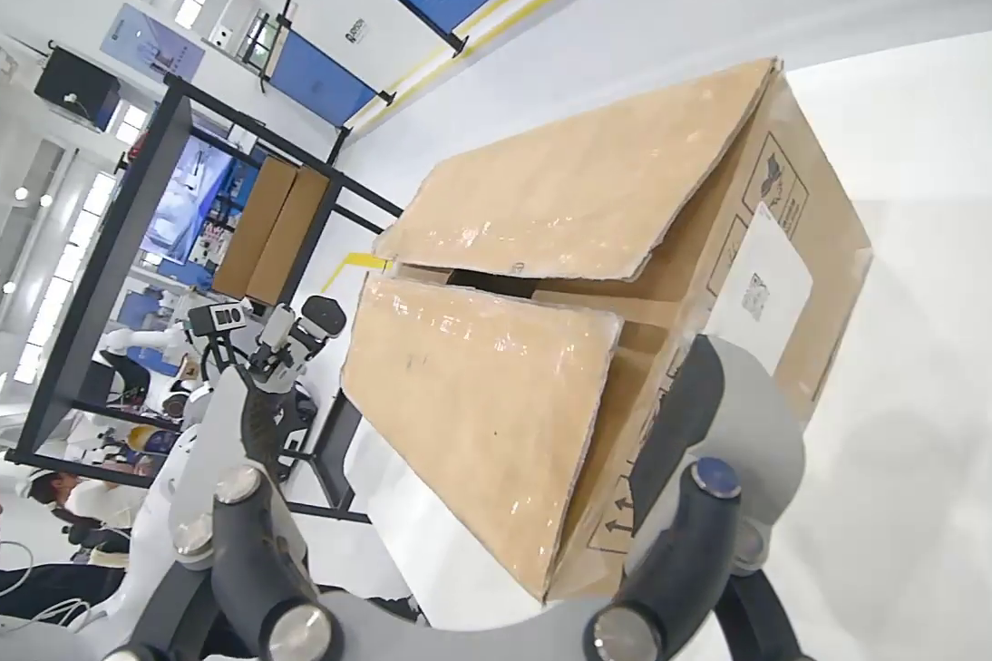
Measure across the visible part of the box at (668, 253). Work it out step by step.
Actual span ≈ 27.0 cm
Edge pixels: (416, 472), (810, 130)
Apparent span = √((810 - 416)² + (472 - 130)²) = 522 px
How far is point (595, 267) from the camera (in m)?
0.18
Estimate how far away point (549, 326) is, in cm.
20.2
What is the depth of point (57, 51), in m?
2.70
